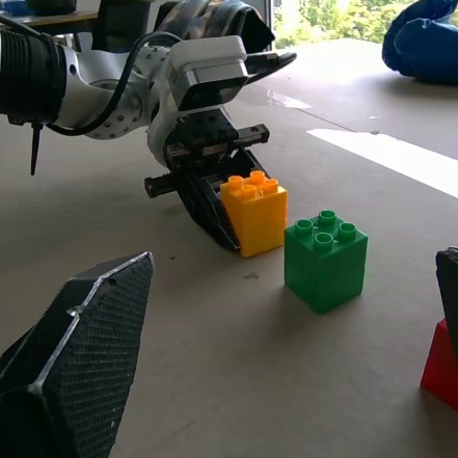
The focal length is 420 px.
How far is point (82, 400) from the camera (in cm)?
6.5
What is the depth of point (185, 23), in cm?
110.4
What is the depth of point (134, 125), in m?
0.34
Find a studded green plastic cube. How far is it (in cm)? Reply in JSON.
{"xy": [325, 246], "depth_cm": 19.9}
